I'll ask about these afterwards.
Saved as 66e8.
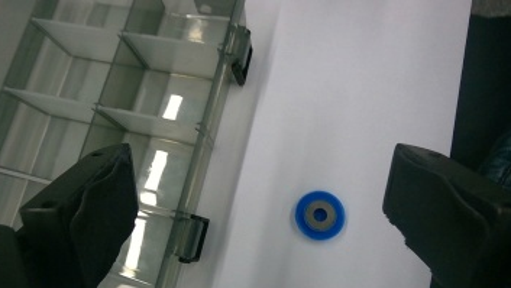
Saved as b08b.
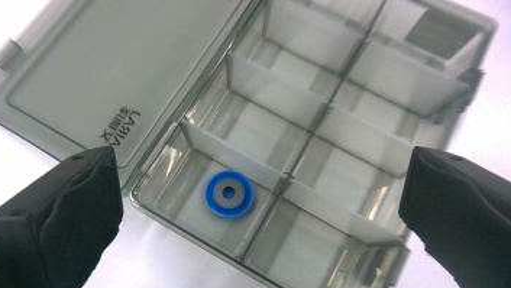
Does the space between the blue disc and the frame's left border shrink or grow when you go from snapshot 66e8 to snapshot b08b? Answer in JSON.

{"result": "shrink"}

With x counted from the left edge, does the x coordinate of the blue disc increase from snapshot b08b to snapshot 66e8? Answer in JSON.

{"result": "yes"}

